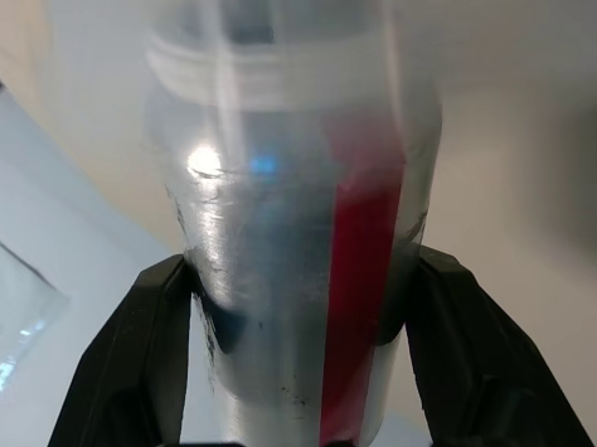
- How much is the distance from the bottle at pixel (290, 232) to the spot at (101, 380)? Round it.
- 4 centimeters
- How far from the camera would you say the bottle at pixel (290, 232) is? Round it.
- 8 centimeters
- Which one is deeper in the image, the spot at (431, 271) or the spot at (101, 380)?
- The spot at (431, 271)
